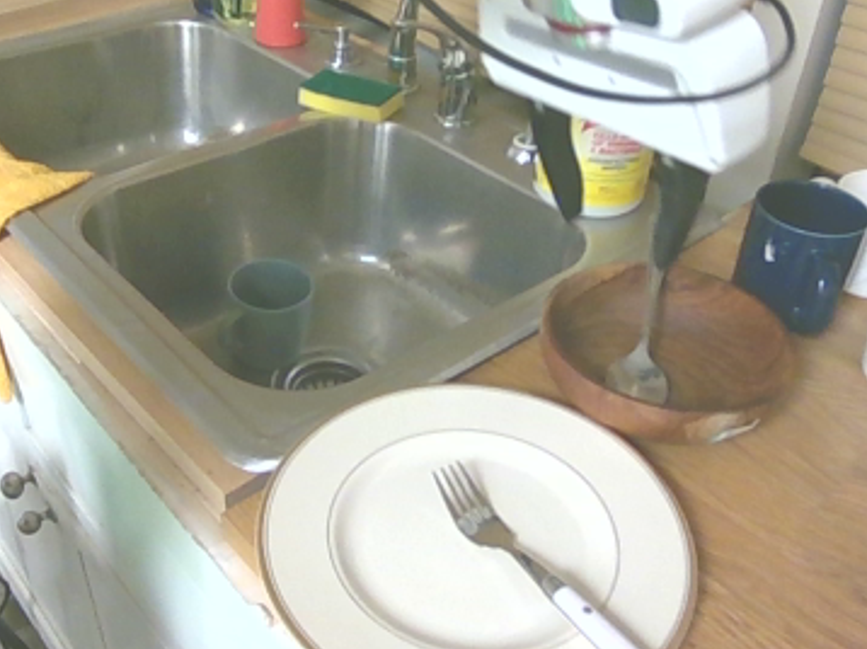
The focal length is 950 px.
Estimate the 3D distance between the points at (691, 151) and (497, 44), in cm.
15.8
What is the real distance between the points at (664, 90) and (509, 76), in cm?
13.2
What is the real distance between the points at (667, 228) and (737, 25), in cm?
13.6
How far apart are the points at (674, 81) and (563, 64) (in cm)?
8.3
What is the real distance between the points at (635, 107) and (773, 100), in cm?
7.1
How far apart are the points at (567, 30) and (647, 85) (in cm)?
5.4
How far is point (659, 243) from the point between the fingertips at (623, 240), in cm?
5.1
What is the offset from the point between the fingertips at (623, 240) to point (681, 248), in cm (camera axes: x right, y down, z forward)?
2.1, 0.7, -4.9
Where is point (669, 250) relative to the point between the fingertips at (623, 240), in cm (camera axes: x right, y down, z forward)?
1.1, 0.9, -5.4
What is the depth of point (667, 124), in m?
0.516
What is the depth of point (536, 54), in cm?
58.3
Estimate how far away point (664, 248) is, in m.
0.581
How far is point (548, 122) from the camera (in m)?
0.619
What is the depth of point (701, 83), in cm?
47.2
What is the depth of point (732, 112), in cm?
47.7
